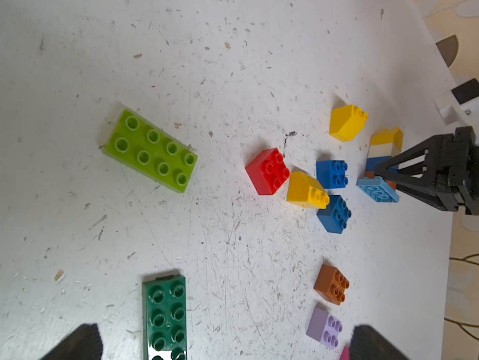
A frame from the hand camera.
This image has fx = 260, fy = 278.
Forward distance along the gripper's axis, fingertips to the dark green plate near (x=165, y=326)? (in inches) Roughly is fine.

Along the tool axis, the dark green plate near (x=165, y=326) sits beyond the tool tip by 3 in.

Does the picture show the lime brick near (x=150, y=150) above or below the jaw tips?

The lime brick near (x=150, y=150) appears above the jaw tips in the picture.

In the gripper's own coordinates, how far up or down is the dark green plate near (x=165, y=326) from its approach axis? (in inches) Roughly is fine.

The TCP, moving up or down in the tool frame to center on the dark green plate near (x=165, y=326), needs to go 3 in down.

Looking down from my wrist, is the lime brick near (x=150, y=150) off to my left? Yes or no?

yes

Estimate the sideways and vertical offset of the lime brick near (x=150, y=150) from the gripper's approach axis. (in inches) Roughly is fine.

The sideways and vertical offset from the gripper's axis to the lime brick near (x=150, y=150) is 2 in left and 1 in up.

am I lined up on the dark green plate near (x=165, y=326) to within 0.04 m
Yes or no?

no

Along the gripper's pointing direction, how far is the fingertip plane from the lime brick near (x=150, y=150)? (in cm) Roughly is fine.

Along the tool axis, the lime brick near (x=150, y=150) sits beyond the tool tip by 12 cm.

